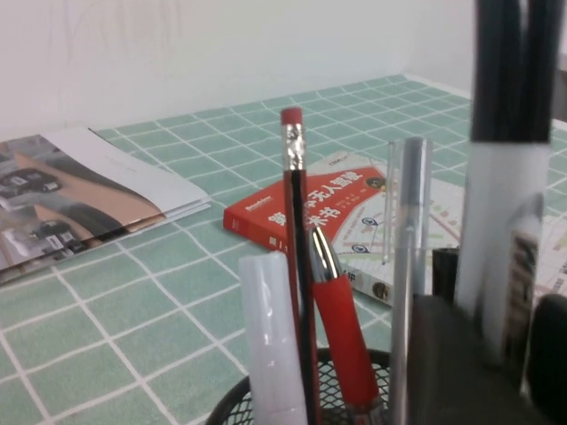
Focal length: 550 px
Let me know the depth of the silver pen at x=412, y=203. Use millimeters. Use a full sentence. The silver pen at x=412, y=203 sits 175 mm from the camera.
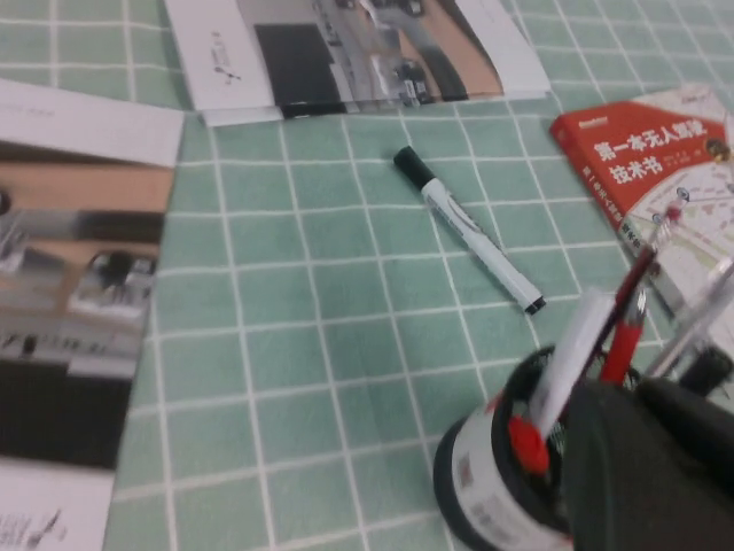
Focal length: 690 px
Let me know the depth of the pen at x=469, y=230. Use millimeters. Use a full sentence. The pen at x=469, y=230 sits 484 mm from the camera.
